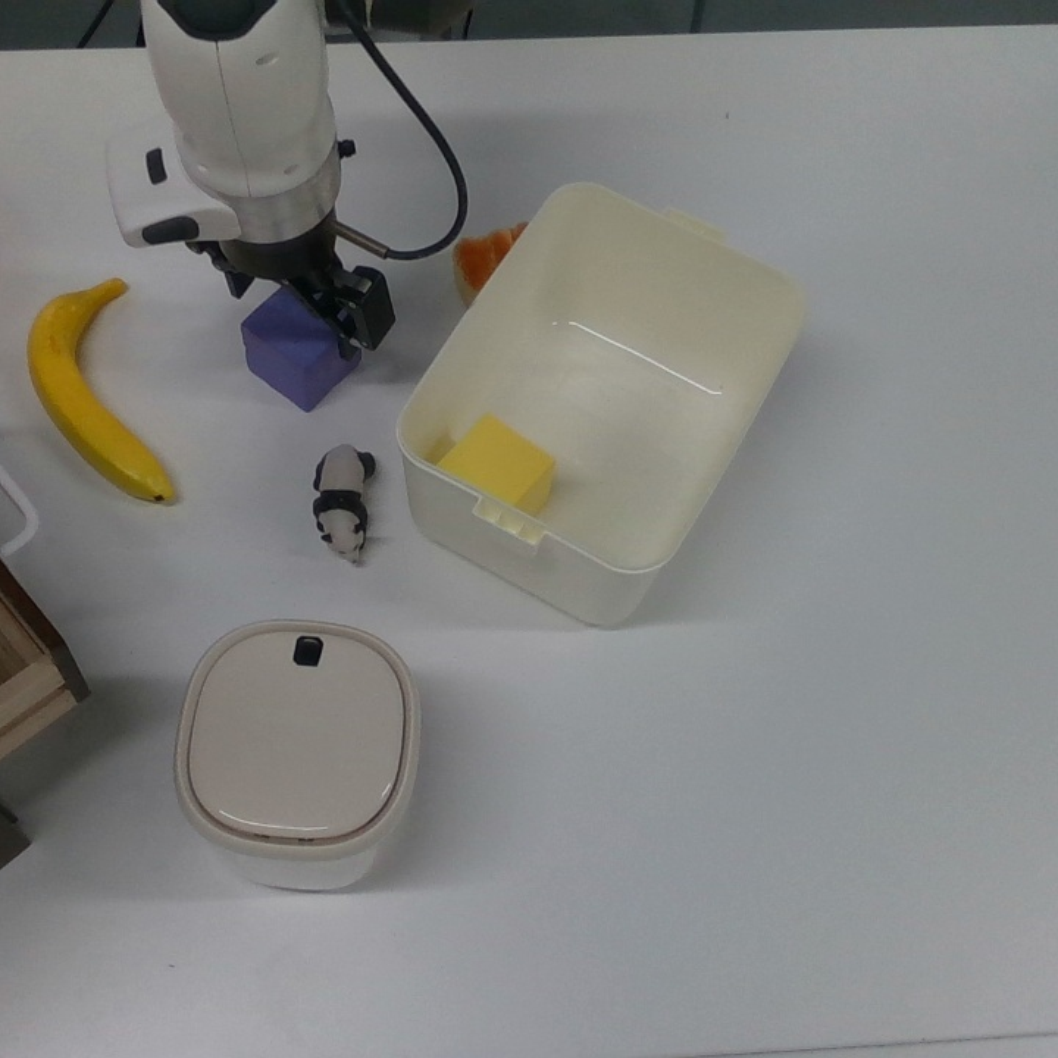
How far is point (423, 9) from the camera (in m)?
0.679
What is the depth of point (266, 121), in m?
0.643
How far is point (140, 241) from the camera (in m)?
0.735
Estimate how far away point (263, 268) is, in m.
0.785
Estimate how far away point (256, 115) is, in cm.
63.7
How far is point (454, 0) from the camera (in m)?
0.680
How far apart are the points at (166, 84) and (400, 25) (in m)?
0.138
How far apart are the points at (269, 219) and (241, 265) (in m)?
0.076
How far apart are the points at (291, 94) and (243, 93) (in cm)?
2.7
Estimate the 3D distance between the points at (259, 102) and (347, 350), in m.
0.280
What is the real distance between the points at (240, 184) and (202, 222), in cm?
4.5
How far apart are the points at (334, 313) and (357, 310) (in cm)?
3.7
